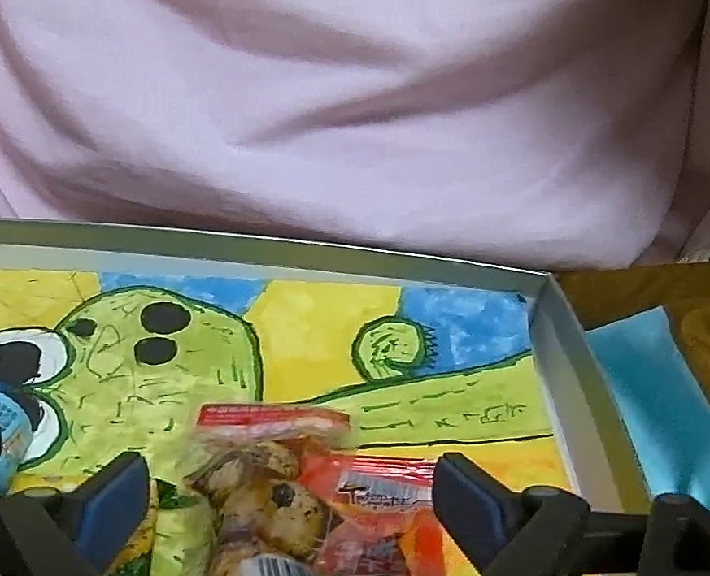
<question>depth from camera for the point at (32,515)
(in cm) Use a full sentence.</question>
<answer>The camera is separated from the point at (32,515) by 8 cm.</answer>
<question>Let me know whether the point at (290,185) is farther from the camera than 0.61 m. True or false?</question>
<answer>false</answer>
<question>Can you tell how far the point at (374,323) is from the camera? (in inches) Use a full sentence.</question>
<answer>Seen from the camera, the point at (374,323) lies at a depth of 11 in.</answer>
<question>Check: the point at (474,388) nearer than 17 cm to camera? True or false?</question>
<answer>false</answer>
